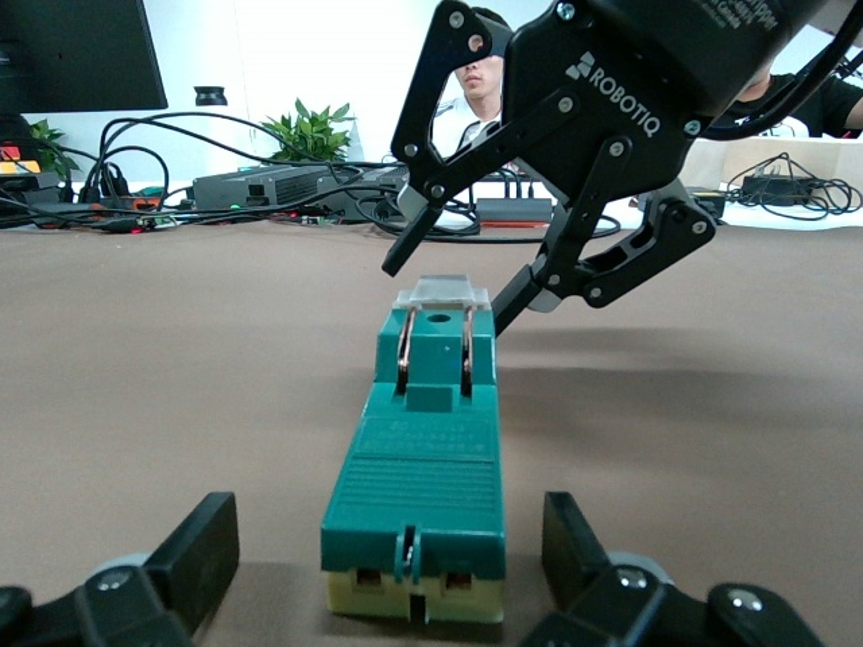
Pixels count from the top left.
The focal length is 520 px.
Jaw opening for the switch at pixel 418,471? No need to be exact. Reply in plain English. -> Somewhere near 4 cm.
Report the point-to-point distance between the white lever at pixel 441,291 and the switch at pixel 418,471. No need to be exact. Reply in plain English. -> 10 cm
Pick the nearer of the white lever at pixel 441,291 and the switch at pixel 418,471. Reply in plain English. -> I'd say the switch.
